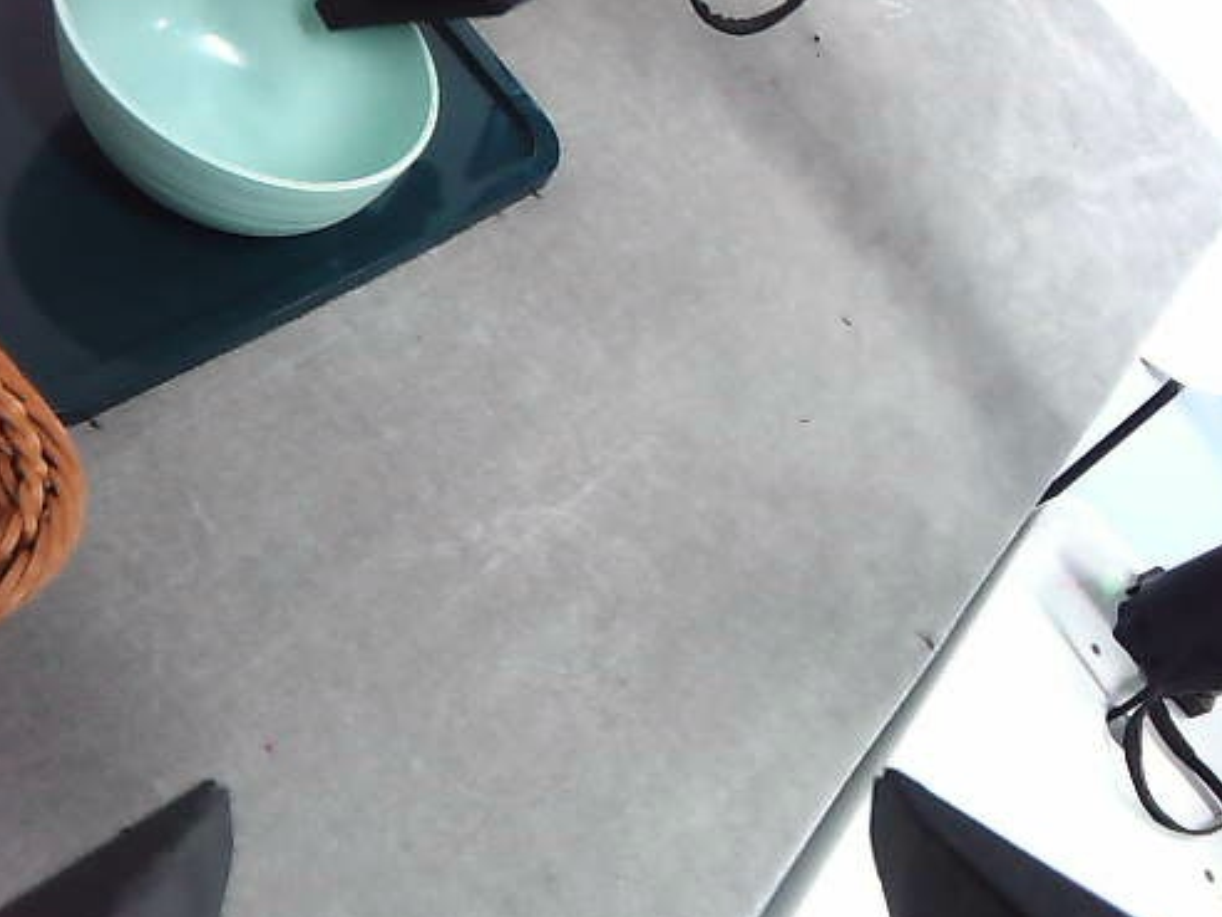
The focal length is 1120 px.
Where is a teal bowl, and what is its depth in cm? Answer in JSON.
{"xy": [264, 123], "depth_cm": 41.5}
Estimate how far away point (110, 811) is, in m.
0.297
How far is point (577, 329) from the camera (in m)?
0.452
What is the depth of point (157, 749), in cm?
31.0
